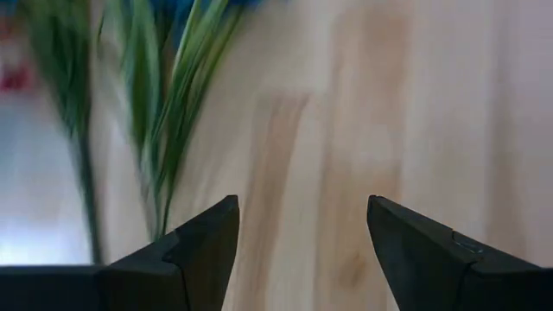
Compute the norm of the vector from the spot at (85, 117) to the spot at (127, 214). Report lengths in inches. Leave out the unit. 3
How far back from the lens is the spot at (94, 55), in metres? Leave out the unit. 0.19
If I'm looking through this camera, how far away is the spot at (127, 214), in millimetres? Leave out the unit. 177
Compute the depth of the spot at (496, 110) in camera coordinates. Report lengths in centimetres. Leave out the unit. 14
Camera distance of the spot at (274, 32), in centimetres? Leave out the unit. 17
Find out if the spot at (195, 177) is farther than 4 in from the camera yep
